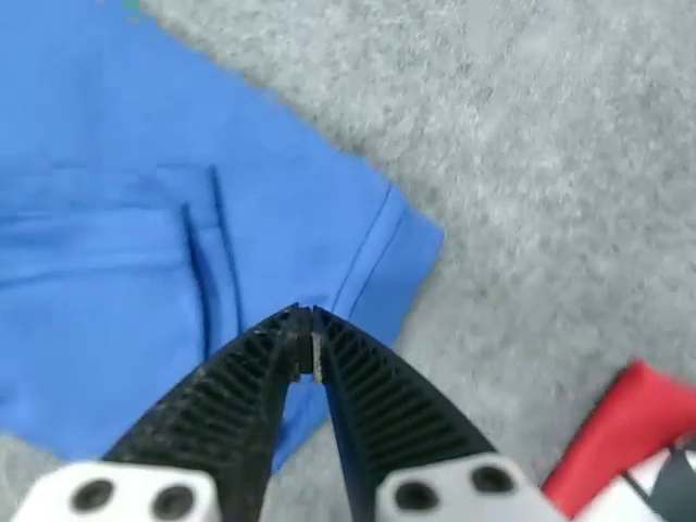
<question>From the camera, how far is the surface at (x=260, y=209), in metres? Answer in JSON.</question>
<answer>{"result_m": 0.158}</answer>
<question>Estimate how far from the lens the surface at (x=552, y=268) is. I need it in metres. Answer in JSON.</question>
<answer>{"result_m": 0.181}</answer>
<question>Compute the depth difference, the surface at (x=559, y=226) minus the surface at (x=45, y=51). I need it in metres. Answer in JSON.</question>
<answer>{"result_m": 0.029}</answer>
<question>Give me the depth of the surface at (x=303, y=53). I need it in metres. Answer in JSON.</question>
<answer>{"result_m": 0.160}</answer>
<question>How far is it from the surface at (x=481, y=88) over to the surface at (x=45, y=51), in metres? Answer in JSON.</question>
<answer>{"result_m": 0.138}</answer>
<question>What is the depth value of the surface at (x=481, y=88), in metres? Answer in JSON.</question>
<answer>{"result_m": 0.168}</answer>
